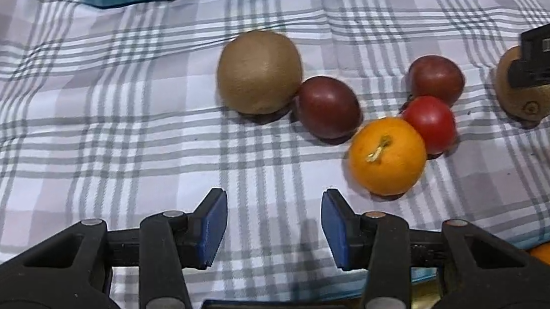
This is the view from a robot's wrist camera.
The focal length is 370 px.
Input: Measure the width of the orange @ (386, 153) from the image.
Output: 4.2 centimetres
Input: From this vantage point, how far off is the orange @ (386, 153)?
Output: 18.9 centimetres
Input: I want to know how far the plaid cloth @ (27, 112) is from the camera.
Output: 23.6 centimetres
